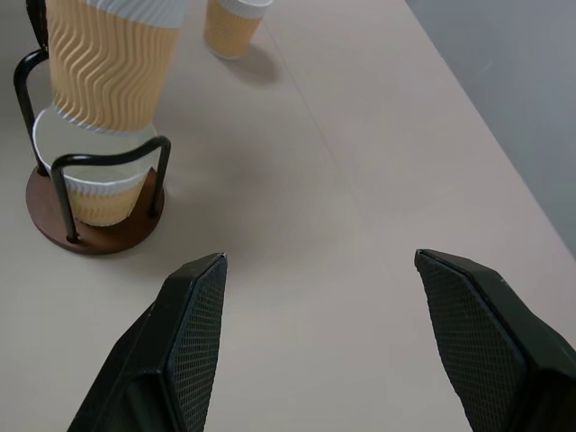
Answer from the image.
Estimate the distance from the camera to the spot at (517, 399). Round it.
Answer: Roughly 6 centimeters.
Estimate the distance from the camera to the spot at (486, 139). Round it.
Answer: Roughly 64 centimeters.
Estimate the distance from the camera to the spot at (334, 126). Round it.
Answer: Roughly 45 centimeters.
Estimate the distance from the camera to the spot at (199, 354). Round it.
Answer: Roughly 7 centimeters.
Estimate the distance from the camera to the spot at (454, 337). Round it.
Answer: Roughly 8 centimeters.
